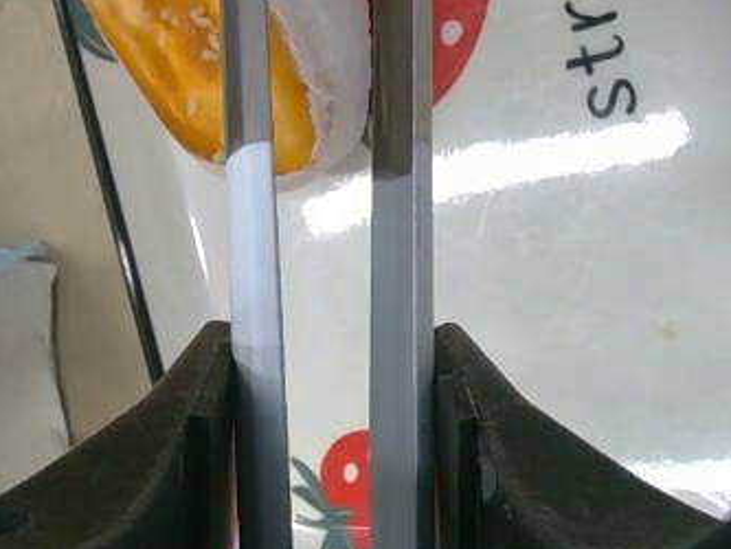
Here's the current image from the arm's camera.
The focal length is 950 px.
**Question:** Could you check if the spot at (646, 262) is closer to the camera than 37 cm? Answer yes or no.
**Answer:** yes

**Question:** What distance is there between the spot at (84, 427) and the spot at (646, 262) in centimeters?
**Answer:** ~23.3 cm

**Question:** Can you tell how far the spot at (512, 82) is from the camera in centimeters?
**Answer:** ~21.8 cm

